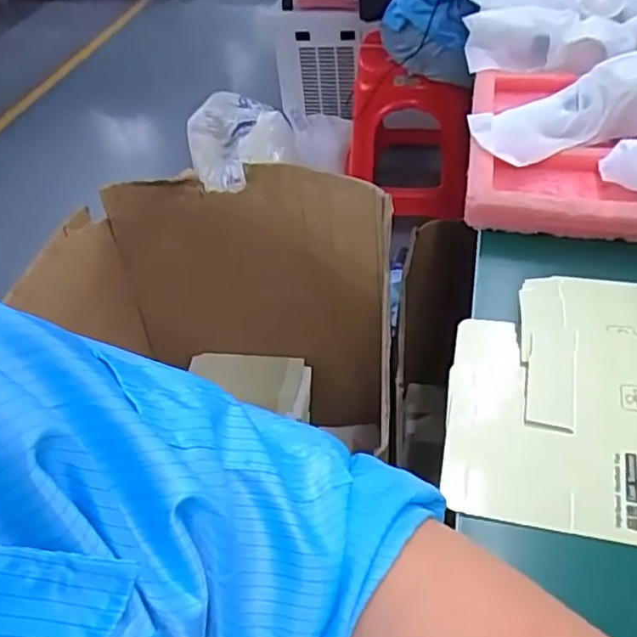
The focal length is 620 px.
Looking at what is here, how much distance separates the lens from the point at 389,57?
1.464m

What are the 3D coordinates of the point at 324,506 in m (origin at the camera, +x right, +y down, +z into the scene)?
(0.003, 0.090, 0.297)

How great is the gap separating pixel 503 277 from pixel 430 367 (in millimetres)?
526

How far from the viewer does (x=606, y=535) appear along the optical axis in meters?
0.351

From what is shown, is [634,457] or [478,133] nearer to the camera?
[634,457]

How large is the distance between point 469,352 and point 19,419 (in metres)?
0.315

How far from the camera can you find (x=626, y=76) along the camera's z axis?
573 millimetres

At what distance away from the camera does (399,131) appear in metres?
1.934

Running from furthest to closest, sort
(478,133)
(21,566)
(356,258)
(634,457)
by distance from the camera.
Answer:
(356,258) → (478,133) → (634,457) → (21,566)

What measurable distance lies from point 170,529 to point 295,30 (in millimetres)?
1875

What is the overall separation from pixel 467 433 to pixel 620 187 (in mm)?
291

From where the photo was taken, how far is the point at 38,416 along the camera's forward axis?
194 mm

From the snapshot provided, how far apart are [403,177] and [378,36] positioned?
2.792ft

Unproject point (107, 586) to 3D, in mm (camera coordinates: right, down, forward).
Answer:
(-64, 81, 189)

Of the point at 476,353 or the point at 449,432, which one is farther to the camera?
the point at 476,353

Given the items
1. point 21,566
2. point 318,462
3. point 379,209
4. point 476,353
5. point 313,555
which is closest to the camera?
point 21,566

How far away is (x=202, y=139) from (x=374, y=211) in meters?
0.955

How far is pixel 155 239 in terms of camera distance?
1.037 metres

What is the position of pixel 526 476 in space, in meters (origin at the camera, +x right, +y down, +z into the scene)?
(0.124, 0.094, 0.372)

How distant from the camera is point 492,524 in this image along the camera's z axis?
1.190 feet

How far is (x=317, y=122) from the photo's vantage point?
1746 mm

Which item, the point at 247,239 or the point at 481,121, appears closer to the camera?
the point at 481,121

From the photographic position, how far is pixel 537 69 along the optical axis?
2.324ft
